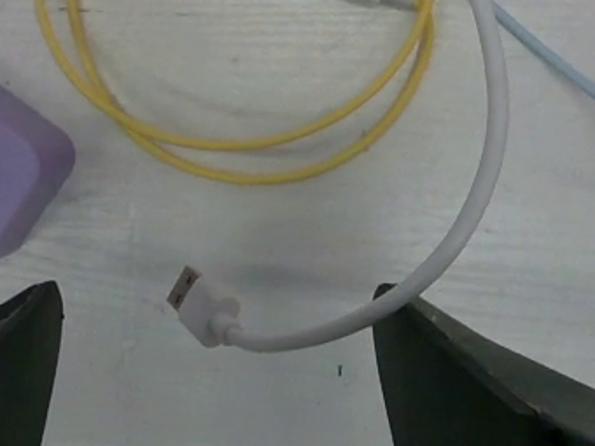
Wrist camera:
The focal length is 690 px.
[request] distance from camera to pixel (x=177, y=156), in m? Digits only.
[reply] 0.212
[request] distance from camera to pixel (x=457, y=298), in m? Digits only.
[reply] 0.221
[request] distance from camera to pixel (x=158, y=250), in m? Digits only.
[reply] 0.218
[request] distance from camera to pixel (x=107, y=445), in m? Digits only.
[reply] 0.231
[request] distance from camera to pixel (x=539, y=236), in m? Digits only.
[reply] 0.218
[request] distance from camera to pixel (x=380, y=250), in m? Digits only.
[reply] 0.218
